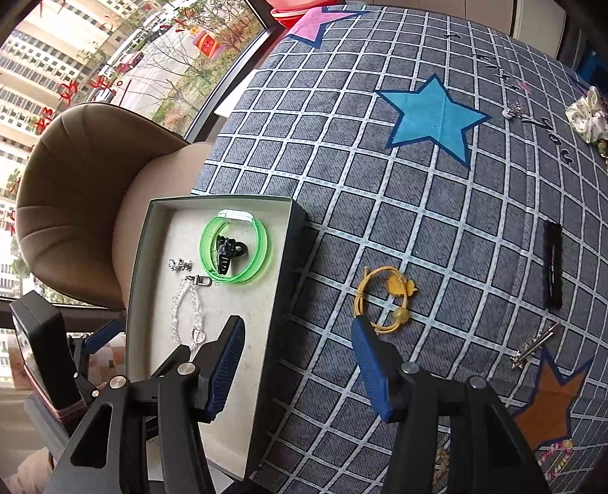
What depth would a depth sensor at the camera report for point 358,148 (centimeters)? 22.5
What margin of depth does point 240,223 have over point 317,377 (centimeters)? 5.3
Compute the depth of point 174,263 in camera coordinates. Measure in centimeters. 26.8
What's the length of the vector from point 319,381 to point 359,240 (centimeters)? 13.1
Q: distance between point 358,148 and point 240,223 (centimeters)? 14.3
